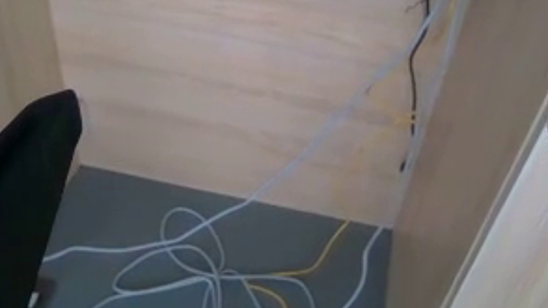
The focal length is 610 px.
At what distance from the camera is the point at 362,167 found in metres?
1.216

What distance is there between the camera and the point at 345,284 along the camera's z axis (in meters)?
1.222

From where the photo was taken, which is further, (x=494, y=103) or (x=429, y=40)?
(x=429, y=40)

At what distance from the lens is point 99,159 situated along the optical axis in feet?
4.428

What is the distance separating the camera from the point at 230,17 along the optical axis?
3.394 ft

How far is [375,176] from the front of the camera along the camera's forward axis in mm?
1230

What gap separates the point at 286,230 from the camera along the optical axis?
129.1cm

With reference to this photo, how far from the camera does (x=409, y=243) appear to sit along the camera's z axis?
104.8 centimetres

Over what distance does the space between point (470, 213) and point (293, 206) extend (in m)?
0.672

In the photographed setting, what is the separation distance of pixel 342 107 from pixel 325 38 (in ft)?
0.492

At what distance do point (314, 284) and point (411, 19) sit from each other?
550 mm

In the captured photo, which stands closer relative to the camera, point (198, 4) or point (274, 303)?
point (198, 4)

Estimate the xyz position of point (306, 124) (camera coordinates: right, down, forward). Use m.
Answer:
(0.064, -0.056, 1.167)

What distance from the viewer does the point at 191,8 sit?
1.035 metres

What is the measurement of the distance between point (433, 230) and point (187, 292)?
543 mm

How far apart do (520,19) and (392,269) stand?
0.675 meters

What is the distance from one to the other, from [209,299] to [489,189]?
2.320 ft

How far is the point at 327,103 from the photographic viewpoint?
44.18 inches

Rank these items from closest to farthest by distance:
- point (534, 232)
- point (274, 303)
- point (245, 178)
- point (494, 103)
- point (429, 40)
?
point (534, 232)
point (494, 103)
point (429, 40)
point (274, 303)
point (245, 178)

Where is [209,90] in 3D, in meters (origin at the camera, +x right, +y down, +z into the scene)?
(-0.119, -0.119, 1.153)

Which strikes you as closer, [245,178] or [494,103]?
[494,103]

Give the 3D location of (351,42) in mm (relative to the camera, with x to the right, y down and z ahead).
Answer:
(131, -187, 1023)

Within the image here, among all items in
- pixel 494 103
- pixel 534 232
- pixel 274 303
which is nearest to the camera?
pixel 534 232
